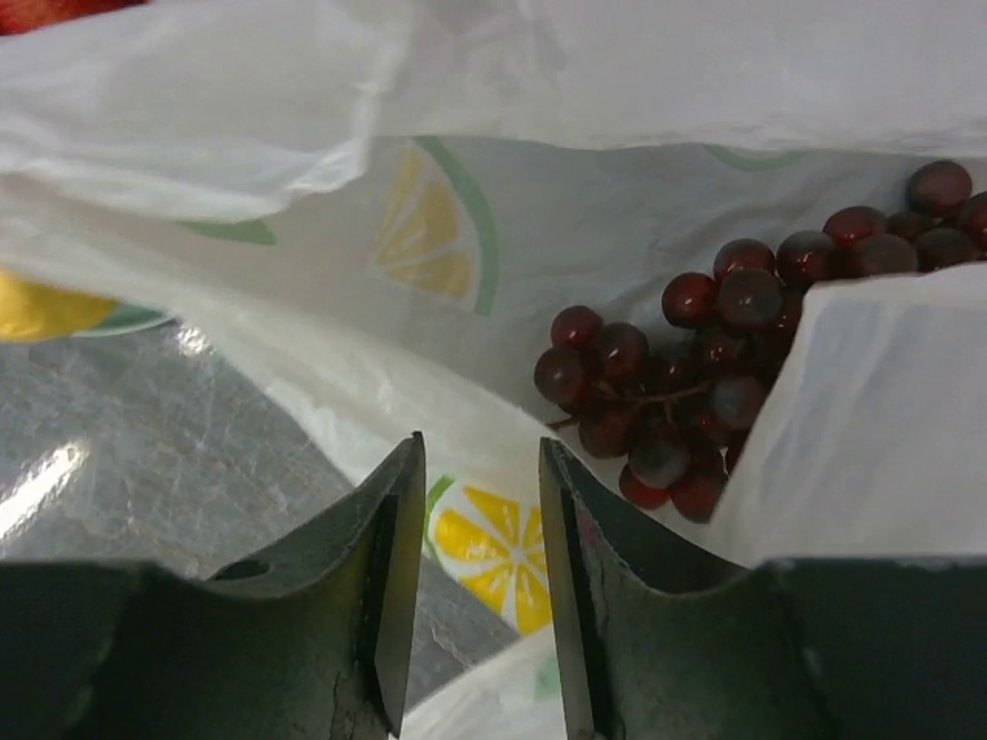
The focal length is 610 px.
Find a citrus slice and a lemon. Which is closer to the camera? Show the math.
Citrus slice: pixel (437, 239), depth ≈ 25.0 cm
Lemon: pixel (39, 312), depth ≈ 19.8 cm
Comparison: 19.8 < 25.0
Closer to the camera: lemon
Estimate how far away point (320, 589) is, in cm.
6.1
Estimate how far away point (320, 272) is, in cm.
24.7
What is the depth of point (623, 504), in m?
0.101
